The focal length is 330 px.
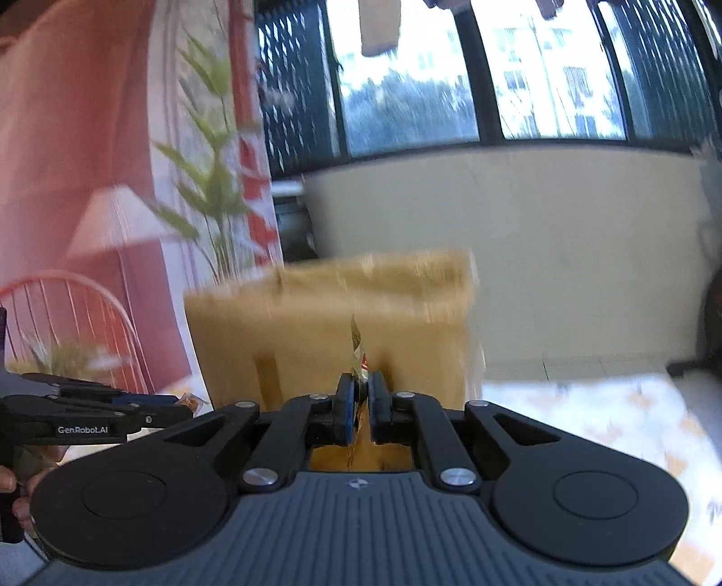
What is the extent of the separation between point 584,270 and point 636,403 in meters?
1.08

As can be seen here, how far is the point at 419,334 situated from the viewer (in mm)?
232

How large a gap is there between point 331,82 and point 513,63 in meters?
0.94

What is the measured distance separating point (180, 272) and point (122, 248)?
6.10 inches

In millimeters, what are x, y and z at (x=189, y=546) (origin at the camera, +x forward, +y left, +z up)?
(35, 25, -37)

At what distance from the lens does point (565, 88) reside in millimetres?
1123

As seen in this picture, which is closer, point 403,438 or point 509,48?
point 403,438

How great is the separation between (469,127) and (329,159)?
730 mm

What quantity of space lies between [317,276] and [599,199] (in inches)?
51.71

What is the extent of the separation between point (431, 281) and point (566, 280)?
117.6 centimetres

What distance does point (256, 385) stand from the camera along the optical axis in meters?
0.32

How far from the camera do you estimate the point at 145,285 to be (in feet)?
1.95

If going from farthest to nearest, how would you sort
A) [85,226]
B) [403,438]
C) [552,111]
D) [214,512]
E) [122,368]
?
[552,111] → [122,368] → [85,226] → [403,438] → [214,512]

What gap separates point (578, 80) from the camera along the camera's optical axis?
108.3cm

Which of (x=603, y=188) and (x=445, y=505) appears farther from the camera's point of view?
(x=603, y=188)

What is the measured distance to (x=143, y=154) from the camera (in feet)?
1.83

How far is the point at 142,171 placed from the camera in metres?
0.56

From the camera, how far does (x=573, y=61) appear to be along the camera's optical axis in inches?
41.45

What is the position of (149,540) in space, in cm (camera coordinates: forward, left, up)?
(3.4, 3.2, -3.8)

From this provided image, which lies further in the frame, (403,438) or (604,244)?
(604,244)

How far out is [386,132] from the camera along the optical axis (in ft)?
4.99

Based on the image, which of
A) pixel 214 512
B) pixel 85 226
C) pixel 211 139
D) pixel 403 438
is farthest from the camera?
pixel 211 139

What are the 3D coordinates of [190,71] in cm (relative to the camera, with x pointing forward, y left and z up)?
(62.2, 41.8, 56.5)
